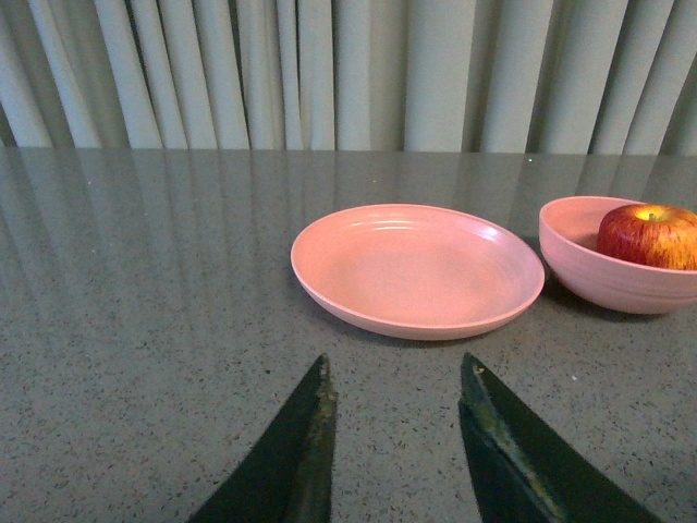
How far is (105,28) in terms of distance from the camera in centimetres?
62.7

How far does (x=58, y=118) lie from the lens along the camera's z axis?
71.8 centimetres

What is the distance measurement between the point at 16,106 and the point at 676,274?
88.3cm

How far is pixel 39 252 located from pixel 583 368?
0.464 m

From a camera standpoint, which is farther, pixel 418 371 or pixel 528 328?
pixel 528 328

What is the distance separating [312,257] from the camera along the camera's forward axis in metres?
0.363

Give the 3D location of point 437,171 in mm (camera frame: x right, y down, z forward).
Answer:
(132, -142, 645)

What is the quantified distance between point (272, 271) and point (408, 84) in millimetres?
470

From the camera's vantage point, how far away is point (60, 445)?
0.723 ft

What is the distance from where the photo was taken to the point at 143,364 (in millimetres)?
273

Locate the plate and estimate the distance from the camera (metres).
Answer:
(414, 267), 0.375 metres

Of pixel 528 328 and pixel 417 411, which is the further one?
pixel 528 328

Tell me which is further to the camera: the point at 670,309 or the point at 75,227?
the point at 75,227

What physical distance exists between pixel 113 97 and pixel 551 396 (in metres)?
0.762

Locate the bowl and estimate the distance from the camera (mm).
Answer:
[610, 278], 289 mm

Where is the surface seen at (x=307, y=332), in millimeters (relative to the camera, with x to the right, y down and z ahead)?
(-28, 46, 305)

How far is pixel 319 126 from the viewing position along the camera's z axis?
71.7cm

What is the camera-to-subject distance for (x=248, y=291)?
0.351 metres

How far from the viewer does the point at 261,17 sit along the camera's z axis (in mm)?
620
